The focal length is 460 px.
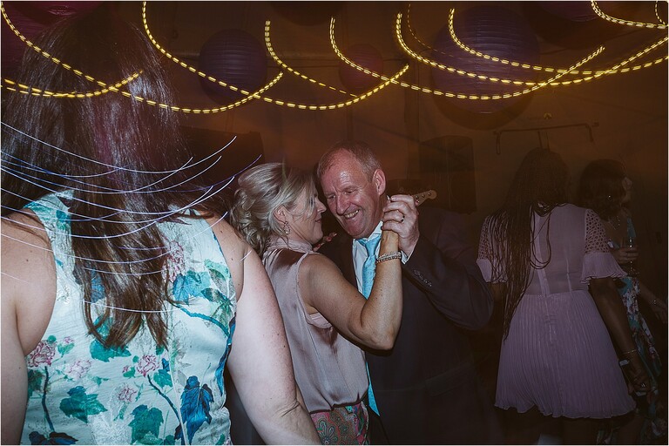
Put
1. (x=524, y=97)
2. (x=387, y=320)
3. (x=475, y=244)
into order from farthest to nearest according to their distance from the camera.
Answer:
1. (x=475, y=244)
2. (x=524, y=97)
3. (x=387, y=320)

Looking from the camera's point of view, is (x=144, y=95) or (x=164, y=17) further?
(x=164, y=17)

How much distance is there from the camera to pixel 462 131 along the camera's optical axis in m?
6.26

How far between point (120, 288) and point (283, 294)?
99cm

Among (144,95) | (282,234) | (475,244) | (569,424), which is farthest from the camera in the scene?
(475,244)

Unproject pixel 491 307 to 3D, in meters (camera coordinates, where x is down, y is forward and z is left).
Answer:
(0.36, 1.92, -0.66)

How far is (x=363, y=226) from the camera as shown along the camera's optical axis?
2.14m

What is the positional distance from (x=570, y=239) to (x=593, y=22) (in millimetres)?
2383

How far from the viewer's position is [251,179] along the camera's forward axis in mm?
2078

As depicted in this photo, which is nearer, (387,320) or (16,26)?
(387,320)

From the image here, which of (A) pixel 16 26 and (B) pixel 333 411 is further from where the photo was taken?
(A) pixel 16 26

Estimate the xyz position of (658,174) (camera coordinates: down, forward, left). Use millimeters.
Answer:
(-536, 5082, -3600)

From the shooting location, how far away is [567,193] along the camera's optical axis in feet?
8.88

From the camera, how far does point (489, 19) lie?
2596 millimetres

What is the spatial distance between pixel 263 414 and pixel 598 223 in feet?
7.36

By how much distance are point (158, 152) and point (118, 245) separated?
0.25 metres

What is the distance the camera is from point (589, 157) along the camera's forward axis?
5281mm

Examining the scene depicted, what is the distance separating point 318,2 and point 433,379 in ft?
7.83

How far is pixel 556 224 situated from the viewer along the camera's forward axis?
2.51 meters

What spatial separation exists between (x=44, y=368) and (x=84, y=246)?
222 mm

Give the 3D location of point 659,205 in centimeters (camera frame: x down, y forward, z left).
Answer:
(-20, 507, -360)

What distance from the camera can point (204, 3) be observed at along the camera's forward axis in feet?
19.3

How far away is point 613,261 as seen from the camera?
2502mm
